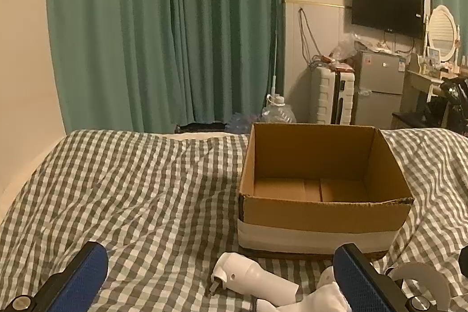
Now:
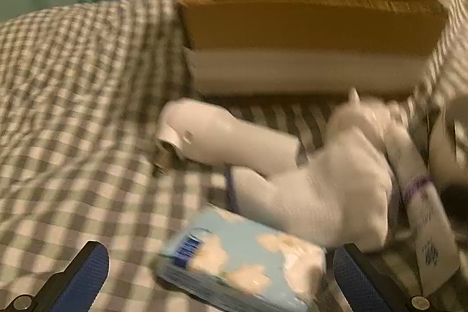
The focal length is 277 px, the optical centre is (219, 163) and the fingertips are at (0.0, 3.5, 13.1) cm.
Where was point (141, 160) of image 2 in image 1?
[199, 285]
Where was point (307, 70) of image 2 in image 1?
[312, 241]
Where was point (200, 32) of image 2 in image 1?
[250, 214]
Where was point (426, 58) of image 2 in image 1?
[397, 230]
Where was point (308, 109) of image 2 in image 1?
[310, 264]
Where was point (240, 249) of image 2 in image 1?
out of view
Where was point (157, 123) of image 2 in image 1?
[211, 263]
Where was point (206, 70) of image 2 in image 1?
[248, 235]
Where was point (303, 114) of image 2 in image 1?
[306, 267]
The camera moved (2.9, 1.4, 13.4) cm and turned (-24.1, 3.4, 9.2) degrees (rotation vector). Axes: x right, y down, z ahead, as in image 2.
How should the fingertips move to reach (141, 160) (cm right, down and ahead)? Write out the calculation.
In image 1: (199, 285)
Lens distortion: small
Corrected for the turn = (199, 285) rotated by (24.1, -3.4, -9.2) degrees = (194, 165)
Shift in x = 194 - 141 = 53 px
Pixels from centre = 194 - 219 = -25 px
Depth = (focal length * move right - pixels from centre * move ahead) / shift = (277 * 2.9 - (-25) * 13.4) / 53 = (803.3 - (-335)) / 53 = 1138.3 / 53 = 21.5 cm
Right of the camera: about -6.3 cm
Down from the camera: about -0.2 cm
Offset = (right, down, depth) - fingertips = (-6.3, -0.2, 21.5) - (0.0, 3.5, 13.1) = (-6.3, -3.7, 8.4) cm
Is that point where the fingertips would close? no
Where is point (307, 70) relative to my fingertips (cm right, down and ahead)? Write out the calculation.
In image 1: (312, 241)
Lens distortion: too large to triangulate
Depth by eye: about 21.1 cm
Right of the camera: about 7.2 cm
Down from the camera: about -7.7 cm
Offset = (right, down, depth) - fingertips = (7.2, -7.7, 21.1) - (0.0, 3.5, 13.1) = (7.2, -11.2, 8.0) cm
Is that point where the fingertips would close? no
